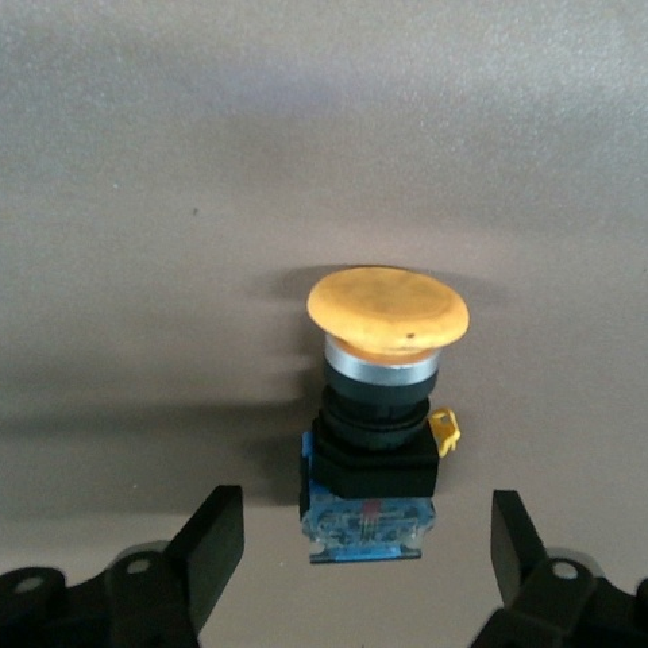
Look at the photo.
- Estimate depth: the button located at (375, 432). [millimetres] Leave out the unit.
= 129
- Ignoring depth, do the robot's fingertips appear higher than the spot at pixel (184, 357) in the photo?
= no
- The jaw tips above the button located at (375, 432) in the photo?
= no
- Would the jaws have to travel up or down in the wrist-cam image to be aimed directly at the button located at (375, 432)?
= up
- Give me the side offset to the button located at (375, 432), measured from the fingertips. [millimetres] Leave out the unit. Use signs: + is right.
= +5
